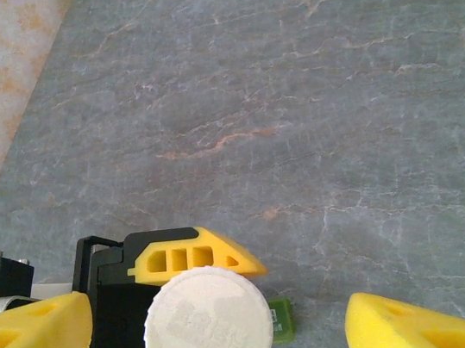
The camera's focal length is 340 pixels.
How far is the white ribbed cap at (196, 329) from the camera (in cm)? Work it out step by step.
True size ≈ 4.2 cm
Edges: (145, 329), (272, 329)
Apparent size = 272 - 145 = 127 px
Distance from the camera = focal length × true size / apparent size = 340 × 4.2 / 127 = 11.2 cm
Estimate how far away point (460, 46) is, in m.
0.33
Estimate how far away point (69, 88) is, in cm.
60.6
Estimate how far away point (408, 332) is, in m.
0.07
